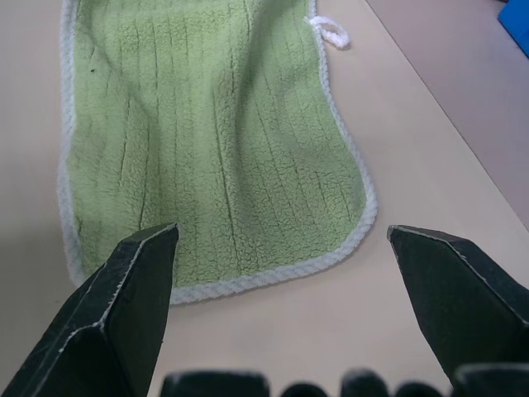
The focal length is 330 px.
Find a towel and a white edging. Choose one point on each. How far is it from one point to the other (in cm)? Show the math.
Towel: pixel (202, 124), depth ≈ 21.9 cm
White edging: pixel (221, 289), depth ≈ 18.1 cm
Offset in the image plane ≈ 10.1 cm
Depth offset = 21.9 - 18.1 = 3.8 cm
Straight-line distance = sqrt(offset in the image plane^2 + depth offset^2) = sqrt(10.1^2 + 3.8^2) = 10.8 cm
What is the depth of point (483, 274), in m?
0.065
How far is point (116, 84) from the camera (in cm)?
21.9
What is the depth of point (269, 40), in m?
0.269
